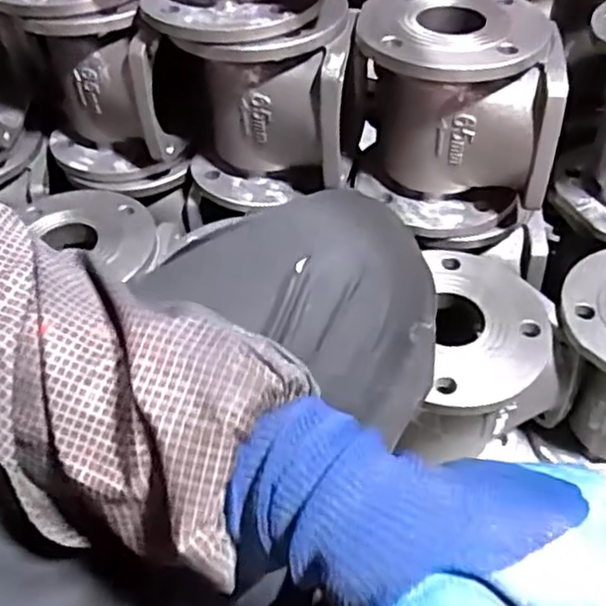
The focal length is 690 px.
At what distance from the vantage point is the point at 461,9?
62.6cm

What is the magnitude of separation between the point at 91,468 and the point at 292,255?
13.1 cm

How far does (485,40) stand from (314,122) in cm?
17.2

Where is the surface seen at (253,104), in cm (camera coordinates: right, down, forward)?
(-4.8, -19.5, 65.9)

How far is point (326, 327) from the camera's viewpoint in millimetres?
336

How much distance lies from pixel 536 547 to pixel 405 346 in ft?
0.52

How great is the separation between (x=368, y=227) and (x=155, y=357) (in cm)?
14.2

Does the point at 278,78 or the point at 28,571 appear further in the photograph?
the point at 278,78

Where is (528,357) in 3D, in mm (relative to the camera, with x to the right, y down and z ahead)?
(198, 45, 614)

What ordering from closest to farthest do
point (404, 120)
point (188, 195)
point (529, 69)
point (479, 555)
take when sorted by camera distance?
point (479, 555) → point (529, 69) → point (404, 120) → point (188, 195)

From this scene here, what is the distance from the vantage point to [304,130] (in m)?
0.65

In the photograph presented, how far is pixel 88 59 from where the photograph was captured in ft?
2.25

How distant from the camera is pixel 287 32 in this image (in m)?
0.60

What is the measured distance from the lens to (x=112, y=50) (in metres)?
0.68

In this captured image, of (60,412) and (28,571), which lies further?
(28,571)

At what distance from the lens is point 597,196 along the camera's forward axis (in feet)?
2.30

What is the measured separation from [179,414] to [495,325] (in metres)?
0.45

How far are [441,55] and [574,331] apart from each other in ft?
0.89

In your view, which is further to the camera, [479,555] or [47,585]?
[47,585]

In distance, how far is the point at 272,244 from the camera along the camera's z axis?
1.116 ft

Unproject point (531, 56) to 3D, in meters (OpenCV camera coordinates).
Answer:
(0.199, -0.213, 0.574)

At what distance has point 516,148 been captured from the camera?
62.8 cm

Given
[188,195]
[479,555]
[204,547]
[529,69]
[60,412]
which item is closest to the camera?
[479,555]
